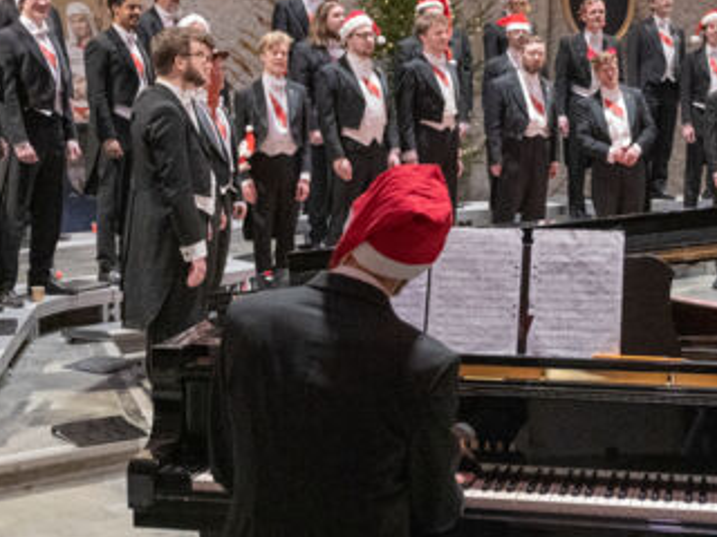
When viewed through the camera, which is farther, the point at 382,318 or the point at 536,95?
the point at 536,95

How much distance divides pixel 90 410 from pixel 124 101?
265cm

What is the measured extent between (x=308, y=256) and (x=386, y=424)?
4.56 feet

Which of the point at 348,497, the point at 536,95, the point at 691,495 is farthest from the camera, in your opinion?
the point at 536,95

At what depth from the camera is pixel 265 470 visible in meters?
2.17

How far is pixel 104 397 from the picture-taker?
20.8ft

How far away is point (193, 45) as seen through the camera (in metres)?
5.53

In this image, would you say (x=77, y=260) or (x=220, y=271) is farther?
(x=77, y=260)

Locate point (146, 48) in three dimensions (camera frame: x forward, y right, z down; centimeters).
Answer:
(890, -141, -148)

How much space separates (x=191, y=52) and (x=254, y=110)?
111 inches

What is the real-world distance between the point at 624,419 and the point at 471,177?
11.5 meters

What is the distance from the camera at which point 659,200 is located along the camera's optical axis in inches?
472

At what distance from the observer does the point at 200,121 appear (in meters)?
5.67

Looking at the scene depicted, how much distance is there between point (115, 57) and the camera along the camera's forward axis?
8081 mm

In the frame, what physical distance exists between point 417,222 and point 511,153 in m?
7.27

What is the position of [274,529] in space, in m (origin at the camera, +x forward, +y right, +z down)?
(2.18, -0.14, 0.43)

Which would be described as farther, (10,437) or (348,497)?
(10,437)

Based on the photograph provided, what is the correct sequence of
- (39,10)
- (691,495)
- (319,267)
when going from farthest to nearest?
1. (39,10)
2. (319,267)
3. (691,495)

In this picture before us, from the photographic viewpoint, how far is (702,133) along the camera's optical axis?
31.8 ft

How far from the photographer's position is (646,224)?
11.4 feet

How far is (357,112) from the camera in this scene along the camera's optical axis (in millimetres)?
9034

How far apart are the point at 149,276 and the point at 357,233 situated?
3.50 meters

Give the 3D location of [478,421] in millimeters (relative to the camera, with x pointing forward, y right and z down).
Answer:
(2898, 264, 337)
